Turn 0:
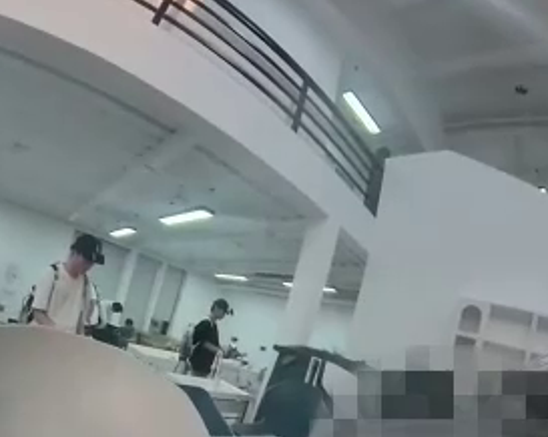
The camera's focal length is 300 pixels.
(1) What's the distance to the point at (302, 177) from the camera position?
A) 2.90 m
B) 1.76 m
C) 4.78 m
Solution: A)
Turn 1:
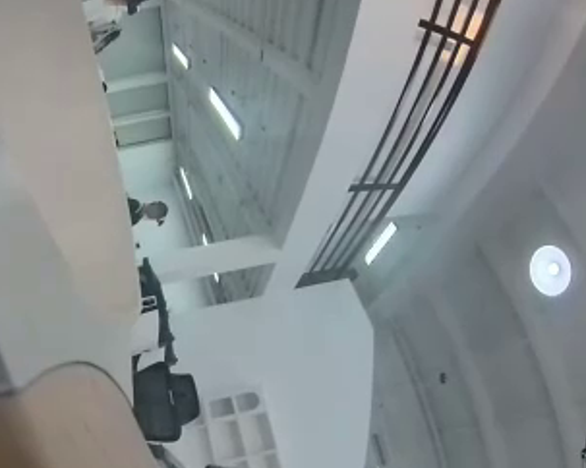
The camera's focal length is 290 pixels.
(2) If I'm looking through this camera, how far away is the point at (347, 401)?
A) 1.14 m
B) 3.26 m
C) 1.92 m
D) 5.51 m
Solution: B)
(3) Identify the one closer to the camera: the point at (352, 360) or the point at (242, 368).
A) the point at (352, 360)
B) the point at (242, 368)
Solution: B)
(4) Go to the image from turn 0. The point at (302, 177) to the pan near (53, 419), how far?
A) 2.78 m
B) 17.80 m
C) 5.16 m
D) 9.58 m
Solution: A)
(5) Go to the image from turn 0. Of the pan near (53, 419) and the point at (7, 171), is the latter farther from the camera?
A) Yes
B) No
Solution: A)
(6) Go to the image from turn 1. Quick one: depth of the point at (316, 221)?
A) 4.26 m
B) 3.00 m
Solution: B)
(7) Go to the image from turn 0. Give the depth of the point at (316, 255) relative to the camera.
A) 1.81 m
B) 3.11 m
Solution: B)
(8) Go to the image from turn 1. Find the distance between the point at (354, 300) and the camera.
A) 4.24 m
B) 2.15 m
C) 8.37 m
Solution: A)
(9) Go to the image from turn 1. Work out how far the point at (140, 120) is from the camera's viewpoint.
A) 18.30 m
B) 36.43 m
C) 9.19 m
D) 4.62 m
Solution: D)
